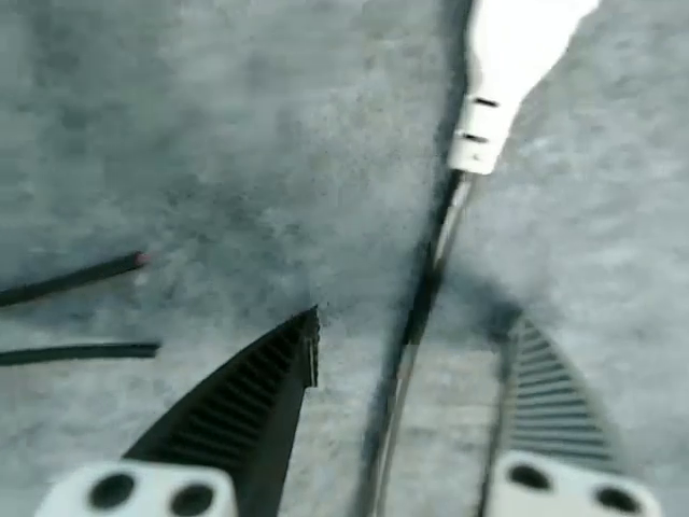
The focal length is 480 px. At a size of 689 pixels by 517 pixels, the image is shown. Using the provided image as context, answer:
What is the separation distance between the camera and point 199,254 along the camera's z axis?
0.494 feet

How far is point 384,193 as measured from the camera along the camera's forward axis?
138 mm

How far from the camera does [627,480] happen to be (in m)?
0.076

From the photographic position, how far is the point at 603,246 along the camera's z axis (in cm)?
12.8

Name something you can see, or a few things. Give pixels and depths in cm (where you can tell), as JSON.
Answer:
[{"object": "cable", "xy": [425, 303]}, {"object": "plug", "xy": [506, 65], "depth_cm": 11.9}]

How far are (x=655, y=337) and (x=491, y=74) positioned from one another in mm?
80

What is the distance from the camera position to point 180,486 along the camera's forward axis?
0.074 meters

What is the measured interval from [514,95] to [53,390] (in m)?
0.174

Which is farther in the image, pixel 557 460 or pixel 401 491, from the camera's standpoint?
pixel 401 491

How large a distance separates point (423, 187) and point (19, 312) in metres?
0.142

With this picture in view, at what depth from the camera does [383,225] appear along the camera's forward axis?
13.9cm

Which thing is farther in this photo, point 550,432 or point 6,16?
point 6,16

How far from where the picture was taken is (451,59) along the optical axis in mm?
129

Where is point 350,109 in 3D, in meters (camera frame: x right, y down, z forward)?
(0.002, -0.041, 0.136)

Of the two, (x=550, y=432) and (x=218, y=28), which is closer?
(x=550, y=432)

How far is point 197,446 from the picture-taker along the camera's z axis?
86 millimetres

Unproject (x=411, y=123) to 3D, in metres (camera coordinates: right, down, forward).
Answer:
(0.018, -0.036, 0.133)

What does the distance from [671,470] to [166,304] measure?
0.153 metres
